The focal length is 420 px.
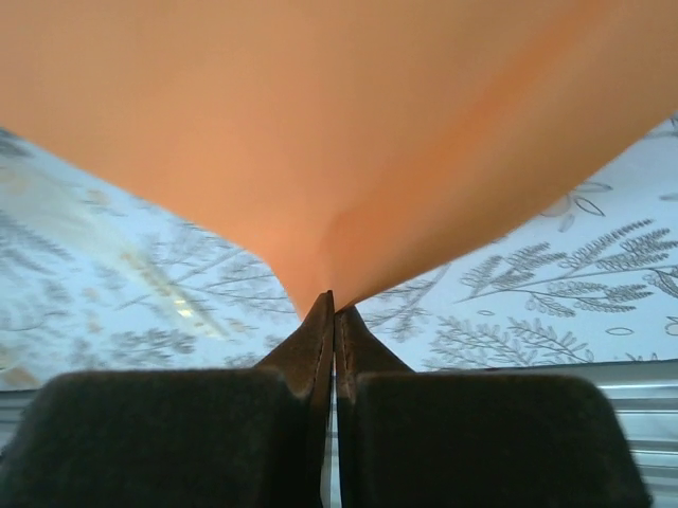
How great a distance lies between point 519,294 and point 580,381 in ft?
0.430

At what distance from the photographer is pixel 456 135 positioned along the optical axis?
131 mm

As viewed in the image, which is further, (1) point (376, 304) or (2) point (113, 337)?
(2) point (113, 337)

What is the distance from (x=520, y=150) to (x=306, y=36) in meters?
0.073

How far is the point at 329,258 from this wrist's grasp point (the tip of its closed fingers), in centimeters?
3.3

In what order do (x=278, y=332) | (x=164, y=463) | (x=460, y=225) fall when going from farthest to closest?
(x=278, y=332), (x=460, y=225), (x=164, y=463)

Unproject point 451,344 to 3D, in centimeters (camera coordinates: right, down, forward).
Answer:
(4.9, 4.1, 18.6)

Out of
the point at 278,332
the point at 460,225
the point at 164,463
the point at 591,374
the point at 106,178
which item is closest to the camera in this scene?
the point at 164,463

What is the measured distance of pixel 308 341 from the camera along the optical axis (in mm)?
99

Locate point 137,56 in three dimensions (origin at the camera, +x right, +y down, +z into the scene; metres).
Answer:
(-0.074, -0.071, 0.149)

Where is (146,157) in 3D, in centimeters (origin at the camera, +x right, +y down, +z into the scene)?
(-8.3, -4.1, 17.7)

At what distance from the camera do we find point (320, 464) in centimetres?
6.2

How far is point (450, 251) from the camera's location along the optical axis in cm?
15.5

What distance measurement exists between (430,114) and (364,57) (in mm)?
26

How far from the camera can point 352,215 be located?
162 mm

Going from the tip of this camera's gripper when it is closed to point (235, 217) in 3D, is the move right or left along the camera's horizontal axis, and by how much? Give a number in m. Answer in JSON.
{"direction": "left", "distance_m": 0.044}

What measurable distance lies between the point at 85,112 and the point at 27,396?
16.47 inches

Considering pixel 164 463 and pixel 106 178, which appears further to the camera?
pixel 106 178

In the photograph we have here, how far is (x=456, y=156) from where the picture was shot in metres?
0.133

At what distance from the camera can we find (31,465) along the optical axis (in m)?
0.030

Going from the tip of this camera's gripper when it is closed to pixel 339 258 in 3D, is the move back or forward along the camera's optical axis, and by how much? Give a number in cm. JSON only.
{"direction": "forward", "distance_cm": 2.6}

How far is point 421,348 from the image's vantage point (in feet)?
0.635

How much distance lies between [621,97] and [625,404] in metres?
0.132

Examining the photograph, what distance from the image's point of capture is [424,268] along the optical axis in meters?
0.163

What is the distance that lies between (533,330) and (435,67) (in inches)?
4.27

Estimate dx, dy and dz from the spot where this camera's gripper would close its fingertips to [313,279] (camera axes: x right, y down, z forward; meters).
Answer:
(-0.011, -0.007, 0.039)

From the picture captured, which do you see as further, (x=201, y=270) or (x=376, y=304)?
(x=201, y=270)
